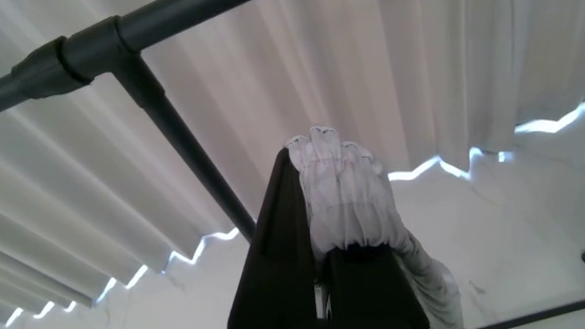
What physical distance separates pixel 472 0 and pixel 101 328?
1.837 m

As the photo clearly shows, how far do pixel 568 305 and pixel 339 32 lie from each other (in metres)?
1.003

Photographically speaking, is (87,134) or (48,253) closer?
(87,134)

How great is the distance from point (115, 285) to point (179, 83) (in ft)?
3.651

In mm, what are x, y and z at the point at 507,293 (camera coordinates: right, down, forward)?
(648, 390, 1056)

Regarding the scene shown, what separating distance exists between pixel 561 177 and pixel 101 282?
6.325 feet

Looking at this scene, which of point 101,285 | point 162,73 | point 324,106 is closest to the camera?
point 162,73

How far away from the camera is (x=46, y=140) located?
1032 mm

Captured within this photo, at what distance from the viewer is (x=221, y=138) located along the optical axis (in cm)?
118.6

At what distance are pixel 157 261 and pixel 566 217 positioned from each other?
156.5 cm

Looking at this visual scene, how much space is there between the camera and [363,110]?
1.216 m

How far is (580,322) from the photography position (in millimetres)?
957

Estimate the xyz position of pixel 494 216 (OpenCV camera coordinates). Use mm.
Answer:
(707, 181, 1224)

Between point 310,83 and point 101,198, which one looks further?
point 101,198

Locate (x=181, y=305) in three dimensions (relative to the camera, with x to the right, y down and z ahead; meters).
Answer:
(-0.460, 0.584, 1.395)

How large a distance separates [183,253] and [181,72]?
848 millimetres

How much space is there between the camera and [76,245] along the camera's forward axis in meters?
1.351

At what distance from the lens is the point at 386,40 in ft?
3.366

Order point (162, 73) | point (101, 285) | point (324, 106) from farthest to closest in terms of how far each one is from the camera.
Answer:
point (101, 285)
point (324, 106)
point (162, 73)

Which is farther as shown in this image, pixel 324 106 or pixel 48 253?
pixel 48 253

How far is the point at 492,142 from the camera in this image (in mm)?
1342

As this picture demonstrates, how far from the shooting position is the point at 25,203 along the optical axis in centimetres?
117.0

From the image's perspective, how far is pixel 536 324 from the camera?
0.982 m
